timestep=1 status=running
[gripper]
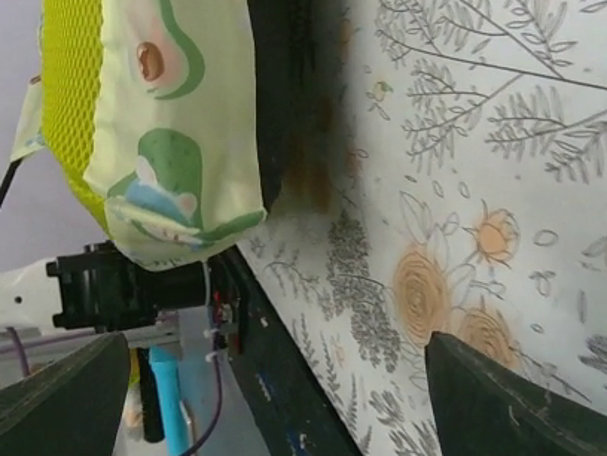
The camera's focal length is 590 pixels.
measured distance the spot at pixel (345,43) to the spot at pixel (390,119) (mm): 54
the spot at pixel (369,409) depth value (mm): 286
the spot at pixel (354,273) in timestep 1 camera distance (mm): 289
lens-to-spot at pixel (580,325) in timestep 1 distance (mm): 159
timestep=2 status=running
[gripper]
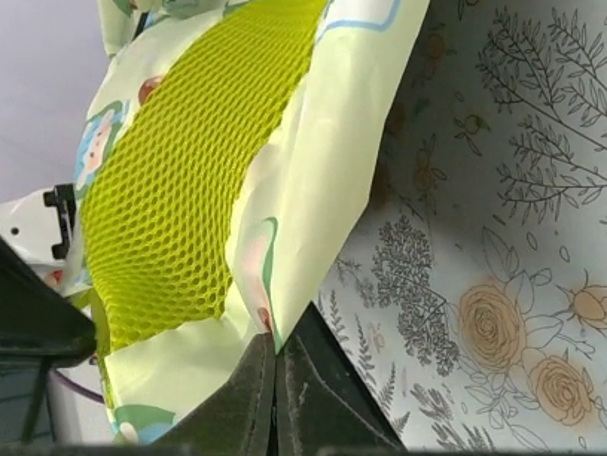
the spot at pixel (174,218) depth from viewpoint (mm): 186
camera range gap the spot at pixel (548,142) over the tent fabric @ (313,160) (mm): 86
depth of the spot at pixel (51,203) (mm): 497
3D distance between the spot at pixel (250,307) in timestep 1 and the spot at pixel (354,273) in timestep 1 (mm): 215
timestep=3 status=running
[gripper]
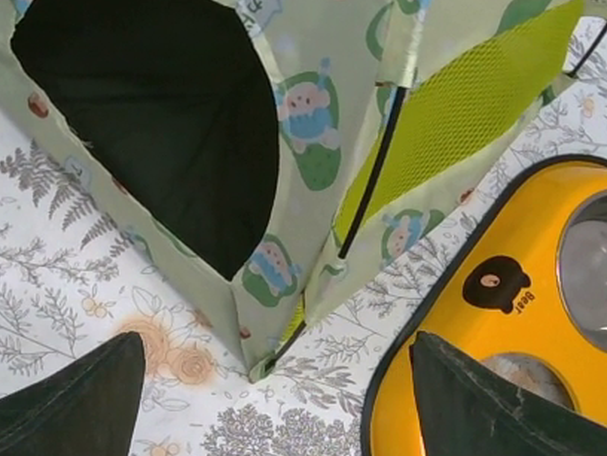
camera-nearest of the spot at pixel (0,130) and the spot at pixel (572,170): spot at pixel (0,130)
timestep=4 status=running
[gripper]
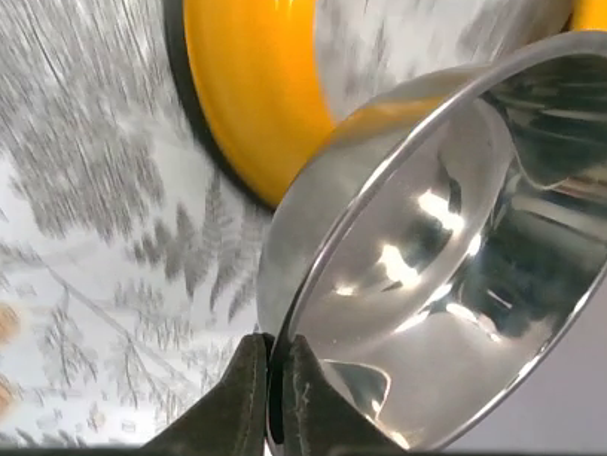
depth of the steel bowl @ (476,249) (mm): 211
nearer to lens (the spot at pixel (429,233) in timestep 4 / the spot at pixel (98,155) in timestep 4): spot at pixel (429,233) in timestep 4
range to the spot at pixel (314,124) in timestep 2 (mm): 138
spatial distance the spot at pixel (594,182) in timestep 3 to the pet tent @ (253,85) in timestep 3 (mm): 290
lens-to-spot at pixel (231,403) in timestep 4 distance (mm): 95
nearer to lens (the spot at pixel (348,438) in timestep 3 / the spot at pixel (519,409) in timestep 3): spot at pixel (519,409) in timestep 3
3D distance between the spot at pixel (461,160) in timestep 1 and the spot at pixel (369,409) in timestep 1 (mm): 142
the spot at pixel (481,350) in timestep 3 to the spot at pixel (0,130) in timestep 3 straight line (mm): 387
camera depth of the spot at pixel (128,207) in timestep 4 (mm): 248
